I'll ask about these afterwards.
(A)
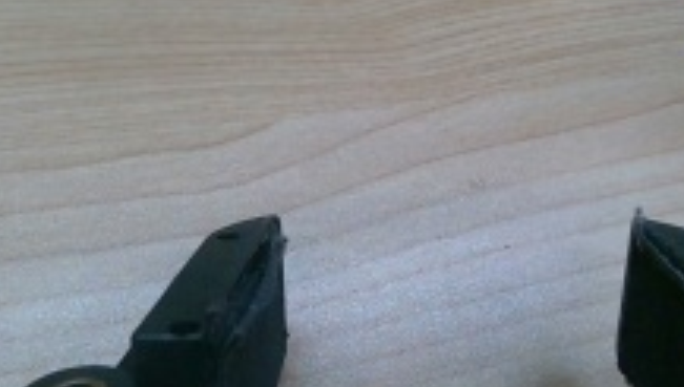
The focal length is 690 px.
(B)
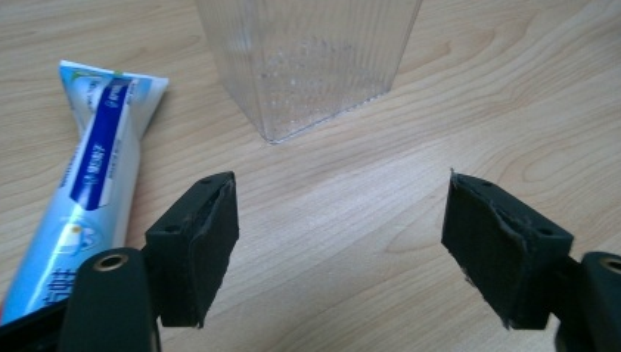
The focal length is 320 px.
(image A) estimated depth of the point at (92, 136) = 13 cm
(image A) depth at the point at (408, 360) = 11 cm
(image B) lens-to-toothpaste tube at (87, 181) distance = 13 cm
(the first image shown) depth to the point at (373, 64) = 14 cm
